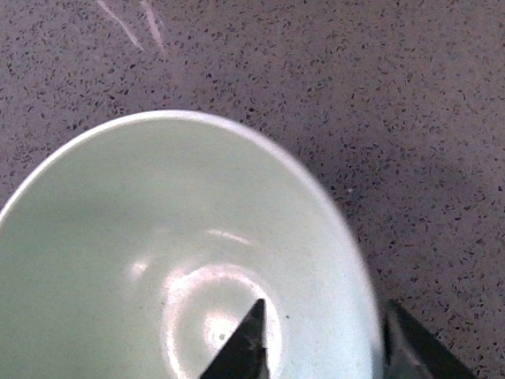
**How far should the hand move laterally to line up with the green bowl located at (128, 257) (inches)?**
2.5 in to the left.

**How far is the green bowl from where the picture was taken (inches)?**
6.6 in.

